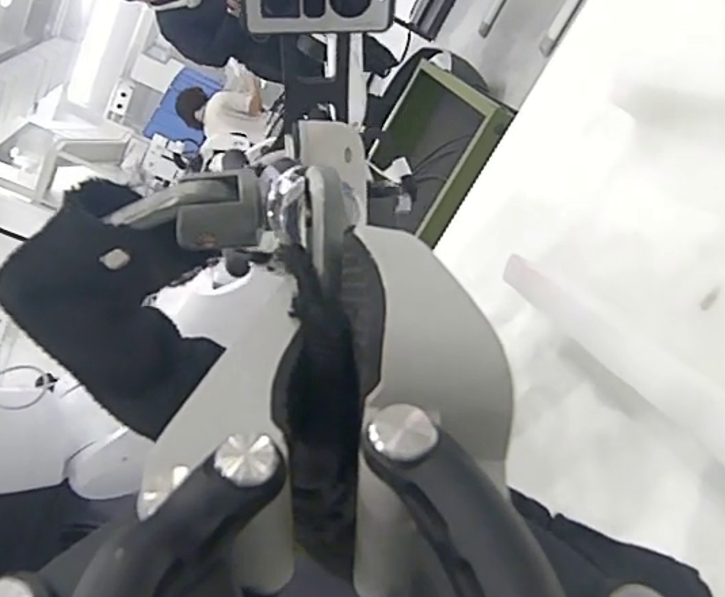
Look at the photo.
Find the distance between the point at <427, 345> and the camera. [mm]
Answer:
110 millimeters
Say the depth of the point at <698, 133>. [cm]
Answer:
37.5 centimeters
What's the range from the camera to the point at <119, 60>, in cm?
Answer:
564.6 centimeters
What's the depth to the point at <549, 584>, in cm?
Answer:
7.3 centimeters
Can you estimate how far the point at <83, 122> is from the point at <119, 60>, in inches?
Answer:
25.6 inches
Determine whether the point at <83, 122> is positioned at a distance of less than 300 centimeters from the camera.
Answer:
no
